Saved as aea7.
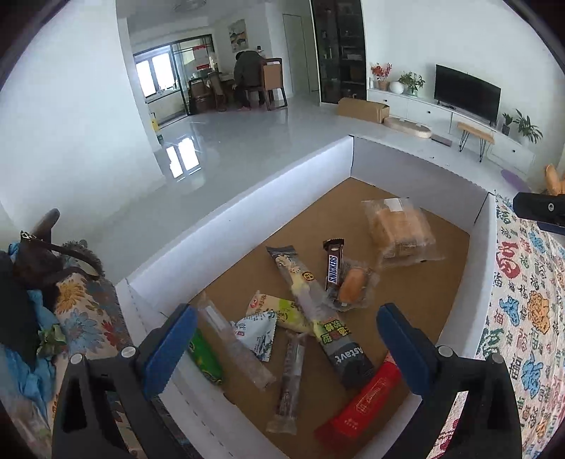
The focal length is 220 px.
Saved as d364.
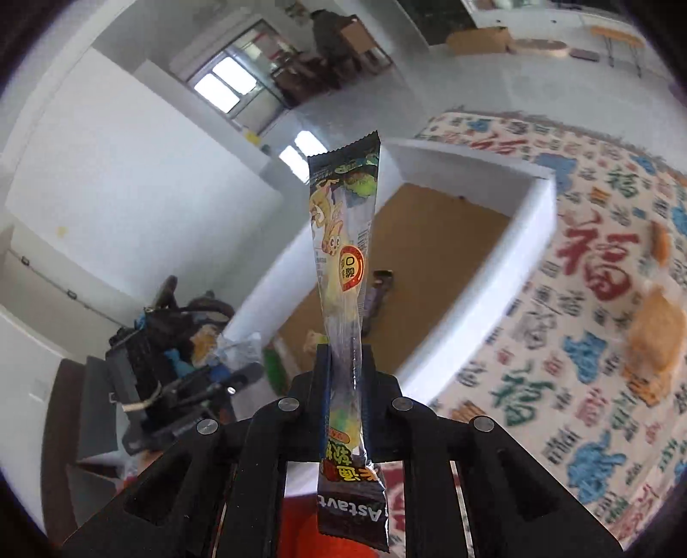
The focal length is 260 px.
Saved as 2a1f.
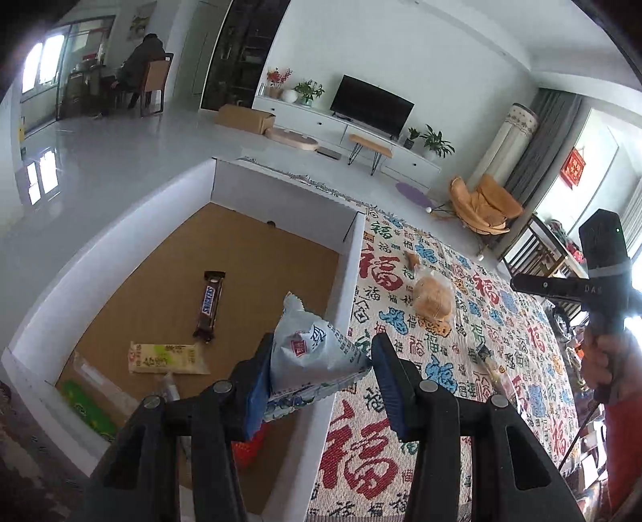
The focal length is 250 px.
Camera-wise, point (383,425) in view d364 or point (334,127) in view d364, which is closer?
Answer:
That's point (383,425) in view d364.
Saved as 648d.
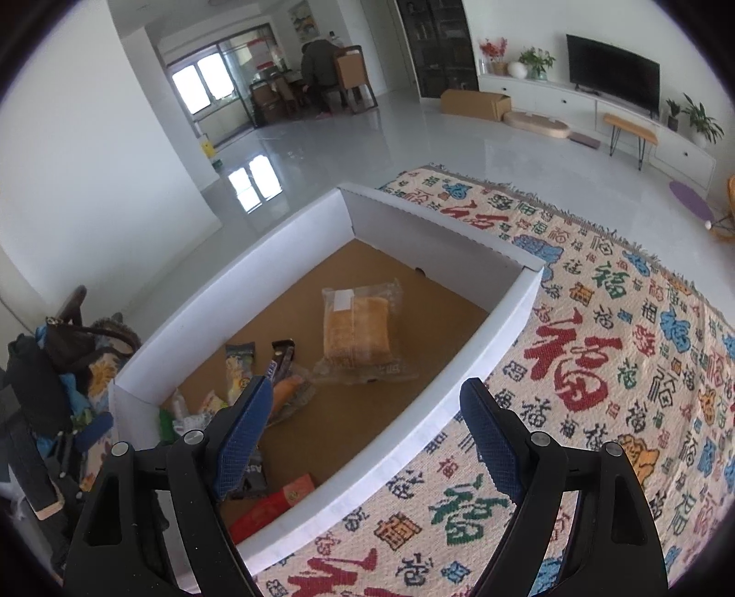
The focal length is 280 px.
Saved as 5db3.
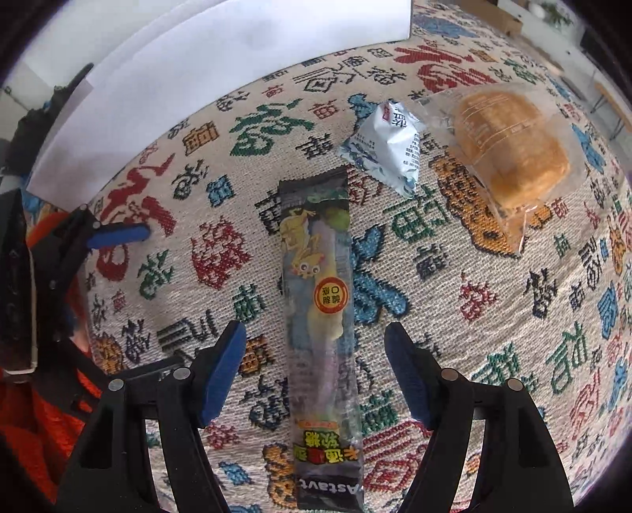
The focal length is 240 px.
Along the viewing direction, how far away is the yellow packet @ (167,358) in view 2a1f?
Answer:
I'd estimate 0.235 meters.
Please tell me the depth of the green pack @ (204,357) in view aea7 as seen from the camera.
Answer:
0.209 meters, roughly.
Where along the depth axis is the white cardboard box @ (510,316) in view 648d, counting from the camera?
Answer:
Close to 0.200 meters.
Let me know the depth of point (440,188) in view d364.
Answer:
Looks like 0.404 meters.
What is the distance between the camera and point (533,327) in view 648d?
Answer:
0.285 meters, roughly.
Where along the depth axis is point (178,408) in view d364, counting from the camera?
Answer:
Close to 0.173 meters.
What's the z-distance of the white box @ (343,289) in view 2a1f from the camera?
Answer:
The depth is 0.291 meters.
